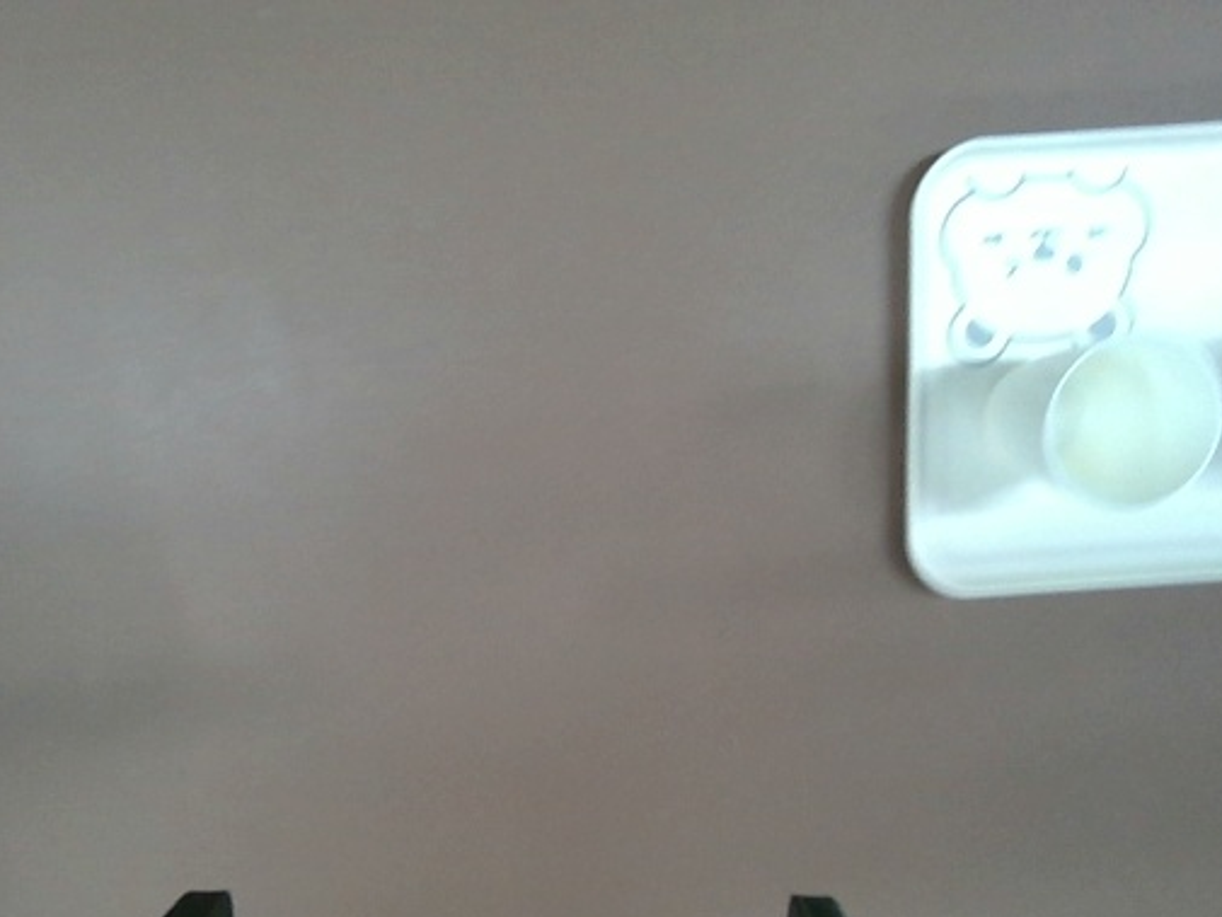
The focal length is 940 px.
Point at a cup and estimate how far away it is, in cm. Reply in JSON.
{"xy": [1119, 417], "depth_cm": 45.2}
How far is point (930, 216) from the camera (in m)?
0.454
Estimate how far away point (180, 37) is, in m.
0.436
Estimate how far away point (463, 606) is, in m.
0.496
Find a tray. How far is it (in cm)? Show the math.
Pixel: (1058, 243)
Opposite edges: (1120, 131), (1120, 586)
Apparent size = 586 - 131 = 455 px
Physical size: about 22.5 cm
Depth = focal length * physical size / apparent size = 940 * 22.5 / 455 = 46.5 cm
